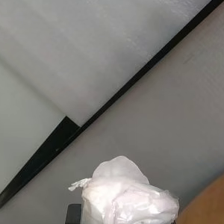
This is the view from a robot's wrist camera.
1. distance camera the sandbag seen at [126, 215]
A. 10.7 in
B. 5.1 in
B.
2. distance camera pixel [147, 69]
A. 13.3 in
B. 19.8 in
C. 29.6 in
B.
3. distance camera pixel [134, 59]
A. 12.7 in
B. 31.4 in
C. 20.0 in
C.
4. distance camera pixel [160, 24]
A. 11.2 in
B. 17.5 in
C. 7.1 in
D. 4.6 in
B.
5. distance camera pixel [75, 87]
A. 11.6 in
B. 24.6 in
B.
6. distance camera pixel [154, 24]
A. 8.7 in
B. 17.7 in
B.
